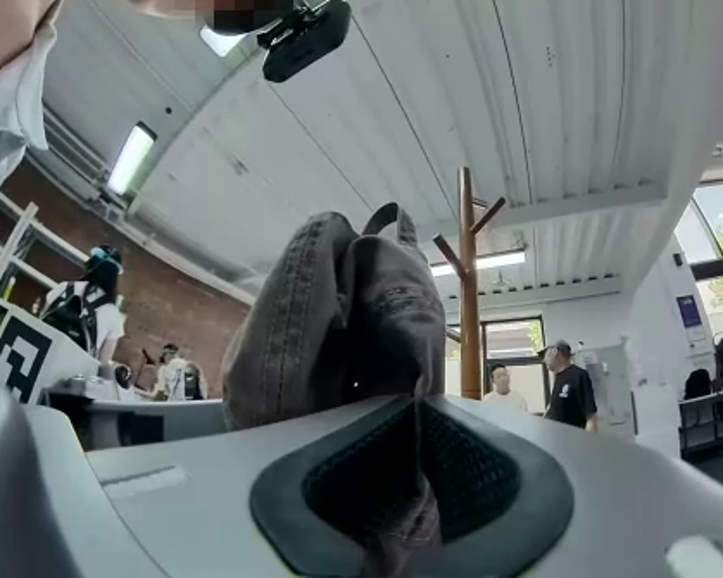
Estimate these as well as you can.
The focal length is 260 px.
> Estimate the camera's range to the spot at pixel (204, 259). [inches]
Approximately 165.8 in
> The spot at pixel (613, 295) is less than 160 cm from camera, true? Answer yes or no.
No
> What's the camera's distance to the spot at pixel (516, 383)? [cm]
Approximately 338.4 cm
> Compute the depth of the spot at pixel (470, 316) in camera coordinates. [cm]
Approximately 39.9 cm
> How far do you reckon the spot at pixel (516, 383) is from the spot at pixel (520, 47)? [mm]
Approximately 4042 mm
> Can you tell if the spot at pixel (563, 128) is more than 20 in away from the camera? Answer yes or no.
Yes
